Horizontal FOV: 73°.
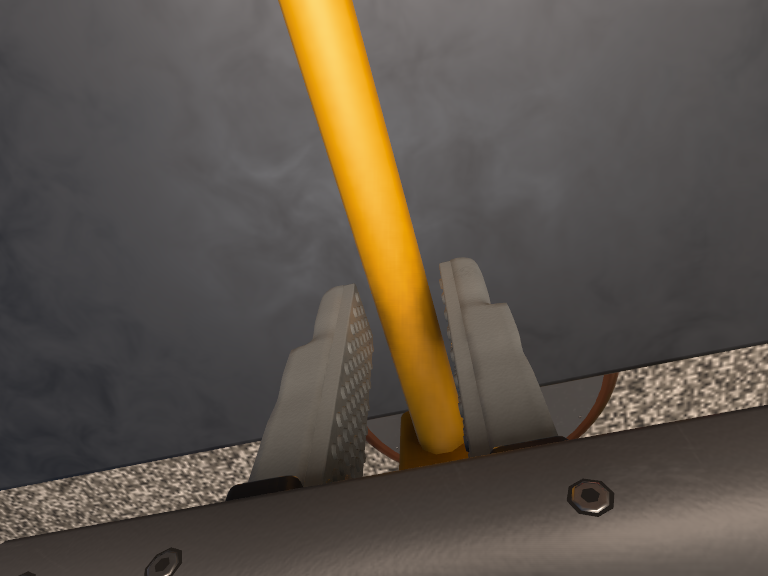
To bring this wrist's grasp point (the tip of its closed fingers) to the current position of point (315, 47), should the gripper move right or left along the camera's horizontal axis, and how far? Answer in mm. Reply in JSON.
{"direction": "left", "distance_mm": 21}

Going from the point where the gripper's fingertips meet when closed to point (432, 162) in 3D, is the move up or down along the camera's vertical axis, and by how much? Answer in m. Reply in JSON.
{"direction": "up", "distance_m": 0.109}

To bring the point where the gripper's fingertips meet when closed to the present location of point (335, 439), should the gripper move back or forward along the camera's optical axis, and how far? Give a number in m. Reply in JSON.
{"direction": "back", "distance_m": 0.055}

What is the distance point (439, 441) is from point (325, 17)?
0.117 meters

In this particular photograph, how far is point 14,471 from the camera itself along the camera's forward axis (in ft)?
2.027

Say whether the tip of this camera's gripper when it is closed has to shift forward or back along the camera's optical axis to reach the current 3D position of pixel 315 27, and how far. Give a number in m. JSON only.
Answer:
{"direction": "back", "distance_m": 0.042}

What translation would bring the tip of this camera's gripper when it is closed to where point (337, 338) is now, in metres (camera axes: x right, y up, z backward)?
(-0.017, -0.008, 0.028)

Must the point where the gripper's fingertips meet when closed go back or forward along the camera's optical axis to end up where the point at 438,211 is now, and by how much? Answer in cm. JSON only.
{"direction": "forward", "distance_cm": 29.8}

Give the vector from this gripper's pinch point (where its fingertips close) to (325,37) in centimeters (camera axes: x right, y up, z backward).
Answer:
(-1.9, 5.8, 4.1)

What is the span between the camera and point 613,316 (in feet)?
1.625

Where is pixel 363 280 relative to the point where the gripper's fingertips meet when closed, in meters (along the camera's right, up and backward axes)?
(-0.025, 0.011, -0.332)

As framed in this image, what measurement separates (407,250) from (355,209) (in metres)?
0.017

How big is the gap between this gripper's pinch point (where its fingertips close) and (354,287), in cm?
1.6

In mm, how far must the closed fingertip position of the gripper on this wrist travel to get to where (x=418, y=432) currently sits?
41

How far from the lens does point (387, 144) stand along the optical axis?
12.6cm

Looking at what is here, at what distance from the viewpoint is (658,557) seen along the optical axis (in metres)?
0.048

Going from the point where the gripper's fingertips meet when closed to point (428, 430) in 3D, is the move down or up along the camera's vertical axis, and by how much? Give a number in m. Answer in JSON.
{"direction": "down", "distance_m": 0.039}

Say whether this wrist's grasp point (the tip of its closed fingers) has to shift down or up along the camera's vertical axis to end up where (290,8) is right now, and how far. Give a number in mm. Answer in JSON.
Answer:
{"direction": "up", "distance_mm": 64}

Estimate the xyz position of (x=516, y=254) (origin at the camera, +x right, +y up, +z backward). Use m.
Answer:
(0.120, 0.030, -0.468)
